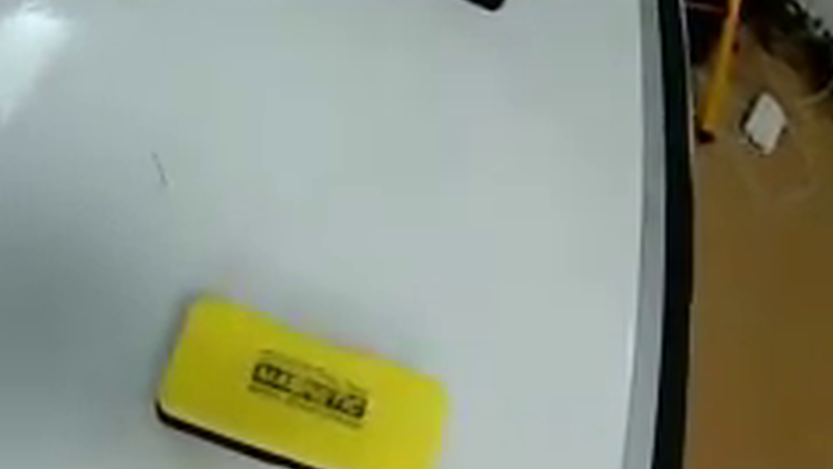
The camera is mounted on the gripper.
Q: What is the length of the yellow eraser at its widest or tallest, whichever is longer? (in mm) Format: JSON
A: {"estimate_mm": 111}
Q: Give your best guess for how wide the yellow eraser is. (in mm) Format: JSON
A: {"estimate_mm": 50}
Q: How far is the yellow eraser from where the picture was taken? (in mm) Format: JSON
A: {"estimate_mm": 281}
